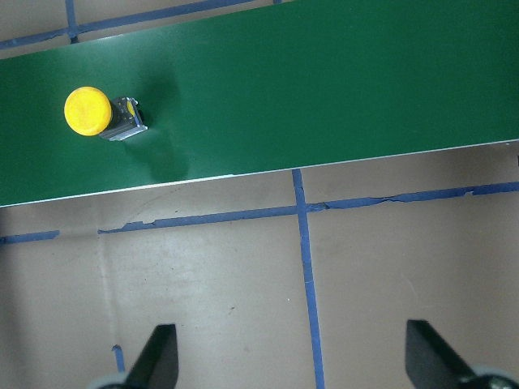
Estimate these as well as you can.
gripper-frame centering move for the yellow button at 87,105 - left 0.15 m, up 0.11 m
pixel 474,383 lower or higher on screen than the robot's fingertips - lower
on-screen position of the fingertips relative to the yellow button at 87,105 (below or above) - below
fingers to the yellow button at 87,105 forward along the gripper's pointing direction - 0.15 m
